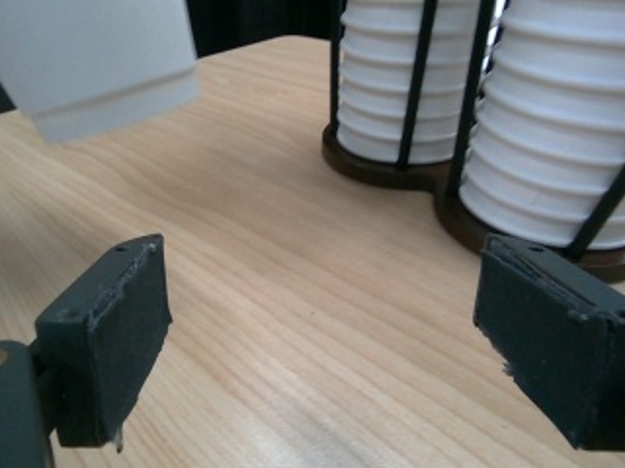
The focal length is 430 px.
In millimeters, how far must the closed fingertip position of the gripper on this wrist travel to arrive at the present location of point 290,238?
112

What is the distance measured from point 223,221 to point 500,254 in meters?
0.172

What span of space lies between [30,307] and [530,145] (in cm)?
22.8

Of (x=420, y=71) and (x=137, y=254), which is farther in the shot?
(x=420, y=71)

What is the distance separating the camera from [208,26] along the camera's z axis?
1.269 metres

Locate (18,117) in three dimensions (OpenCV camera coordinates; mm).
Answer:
(-267, -106, 366)

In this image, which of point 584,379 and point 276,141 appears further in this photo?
point 276,141

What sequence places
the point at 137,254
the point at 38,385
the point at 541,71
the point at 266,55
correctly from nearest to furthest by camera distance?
the point at 38,385 → the point at 137,254 → the point at 541,71 → the point at 266,55

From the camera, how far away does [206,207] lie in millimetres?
248

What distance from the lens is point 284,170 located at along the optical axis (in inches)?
11.19

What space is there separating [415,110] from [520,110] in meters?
0.063

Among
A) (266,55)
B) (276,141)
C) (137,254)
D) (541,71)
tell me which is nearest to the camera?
(137,254)

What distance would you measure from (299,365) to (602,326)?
0.370ft

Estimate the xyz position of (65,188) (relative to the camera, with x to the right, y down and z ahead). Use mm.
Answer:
(-161, -30, 266)

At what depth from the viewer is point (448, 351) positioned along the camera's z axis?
0.167 metres

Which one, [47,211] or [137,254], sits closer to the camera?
[137,254]

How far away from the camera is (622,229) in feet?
0.631

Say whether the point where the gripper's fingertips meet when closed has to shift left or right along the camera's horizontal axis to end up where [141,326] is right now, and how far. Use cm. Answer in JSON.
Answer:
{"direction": "left", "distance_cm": 3.4}

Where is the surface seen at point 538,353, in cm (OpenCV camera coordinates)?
(4.0, 2.2, 7.9)

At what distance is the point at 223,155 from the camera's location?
0.302 meters

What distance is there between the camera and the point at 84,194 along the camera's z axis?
0.853ft

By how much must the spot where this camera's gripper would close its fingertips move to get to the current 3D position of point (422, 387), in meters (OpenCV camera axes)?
(0.038, 0.049, 0.042)

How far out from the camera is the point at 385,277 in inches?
7.88

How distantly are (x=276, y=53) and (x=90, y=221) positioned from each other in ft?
1.208

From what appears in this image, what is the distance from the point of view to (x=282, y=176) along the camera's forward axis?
0.278 m

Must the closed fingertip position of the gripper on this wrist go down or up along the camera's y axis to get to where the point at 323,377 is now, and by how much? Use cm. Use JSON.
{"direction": "down", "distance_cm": 4.7}

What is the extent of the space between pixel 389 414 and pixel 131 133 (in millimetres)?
293
